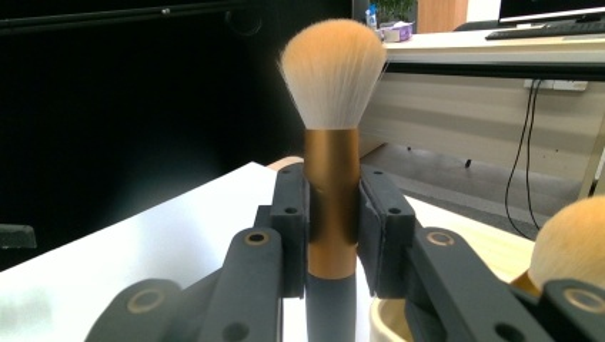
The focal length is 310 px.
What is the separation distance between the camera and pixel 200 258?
40.1 centimetres

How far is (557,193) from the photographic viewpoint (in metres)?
1.259

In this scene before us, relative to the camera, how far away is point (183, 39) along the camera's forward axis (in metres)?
1.287

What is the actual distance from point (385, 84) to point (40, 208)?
5.056ft

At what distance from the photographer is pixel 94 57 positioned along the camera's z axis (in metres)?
1.089

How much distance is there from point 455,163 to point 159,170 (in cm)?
163.0

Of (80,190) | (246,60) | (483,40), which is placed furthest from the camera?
(246,60)

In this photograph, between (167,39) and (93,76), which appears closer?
(93,76)

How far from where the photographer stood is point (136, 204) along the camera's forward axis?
1317 millimetres

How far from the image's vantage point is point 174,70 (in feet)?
4.231

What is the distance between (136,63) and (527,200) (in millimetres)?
1717

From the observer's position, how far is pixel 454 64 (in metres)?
0.956

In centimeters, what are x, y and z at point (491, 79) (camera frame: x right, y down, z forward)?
(75.0, -36.2, 121.9)

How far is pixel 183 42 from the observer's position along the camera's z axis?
1.289 metres

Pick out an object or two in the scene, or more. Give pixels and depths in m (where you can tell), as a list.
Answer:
- cup (388, 321): 0.181 m
- makeup brush (333, 107)

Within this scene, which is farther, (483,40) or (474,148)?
(474,148)

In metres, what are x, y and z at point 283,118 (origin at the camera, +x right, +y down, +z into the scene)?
(-0.104, -0.285, 1.716)

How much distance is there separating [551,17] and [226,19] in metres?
1.393
